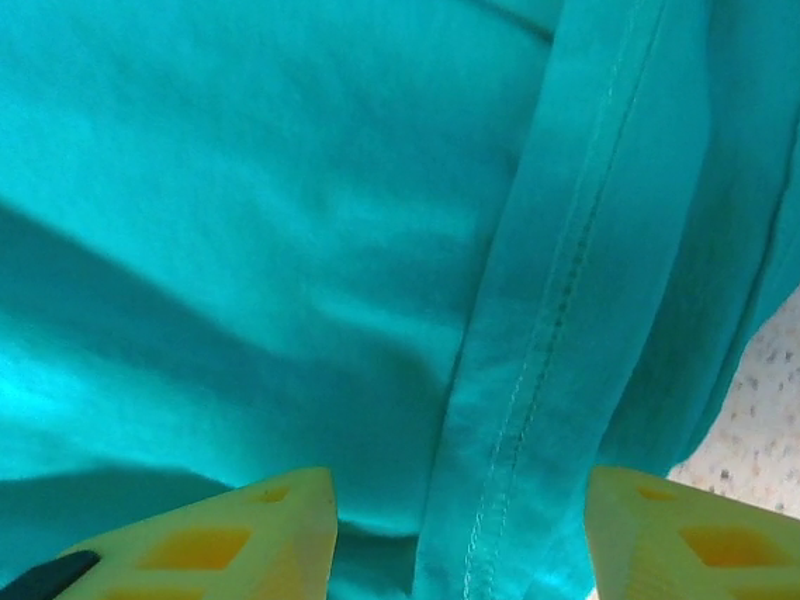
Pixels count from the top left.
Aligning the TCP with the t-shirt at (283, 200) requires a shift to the left.
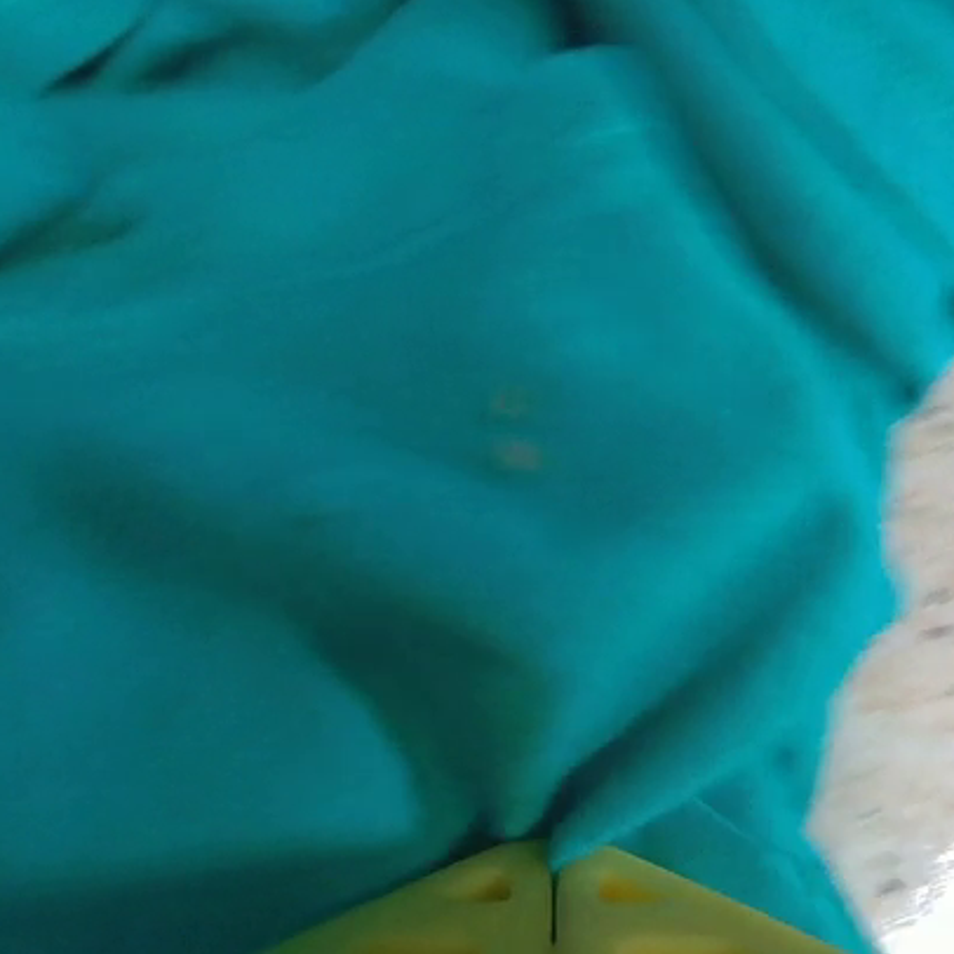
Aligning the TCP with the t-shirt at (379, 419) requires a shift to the left.
